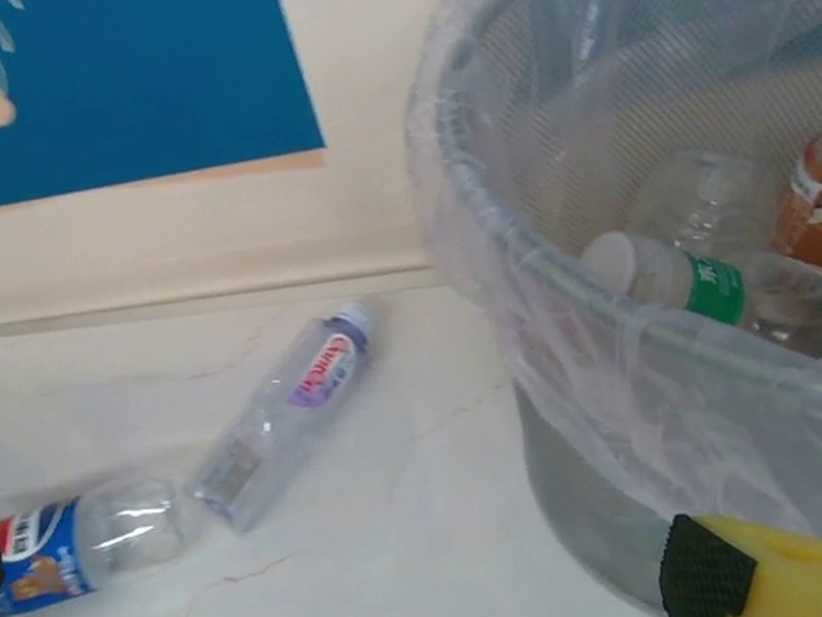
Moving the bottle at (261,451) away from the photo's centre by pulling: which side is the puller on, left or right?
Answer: left
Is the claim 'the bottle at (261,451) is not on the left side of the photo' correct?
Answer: no
